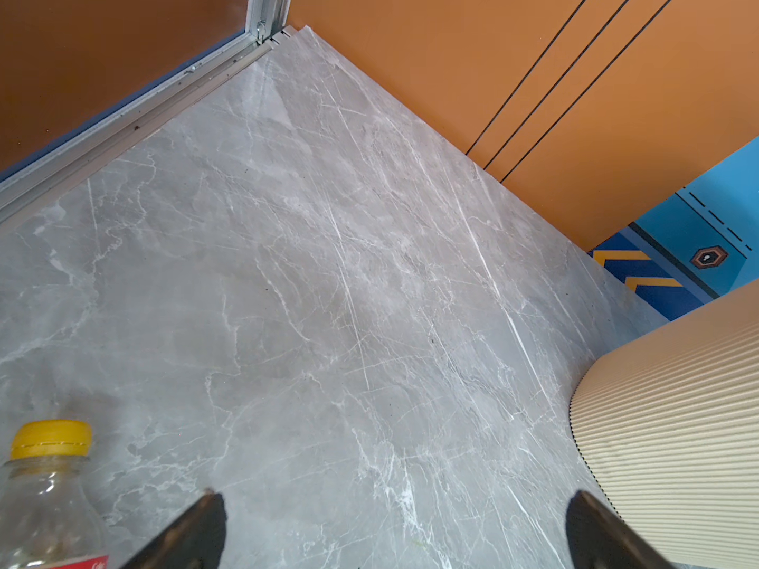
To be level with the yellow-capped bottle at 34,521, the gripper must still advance 49 millimetres.
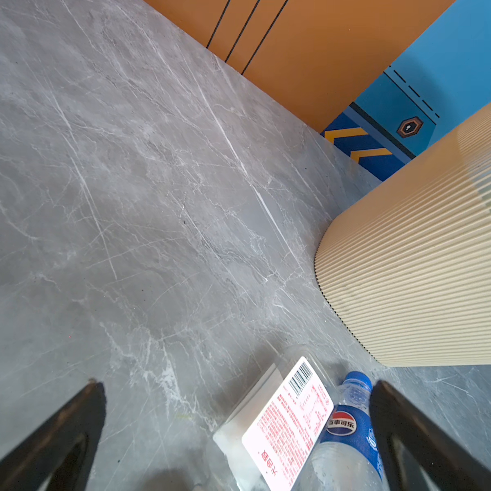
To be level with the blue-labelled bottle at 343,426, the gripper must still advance 86 millimetres.
